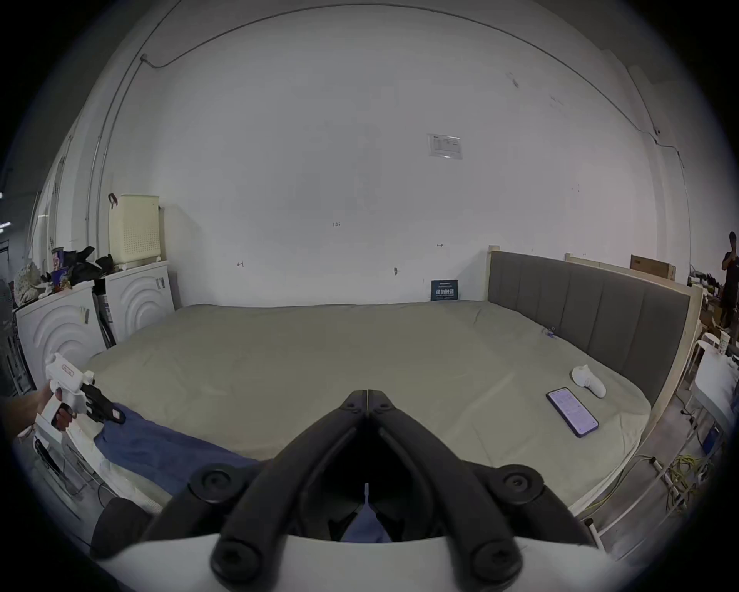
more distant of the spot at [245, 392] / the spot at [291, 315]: The spot at [291, 315]
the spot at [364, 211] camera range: 1.189 metres
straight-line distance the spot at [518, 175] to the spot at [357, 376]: 1.588 metres
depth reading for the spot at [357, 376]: 0.563 metres
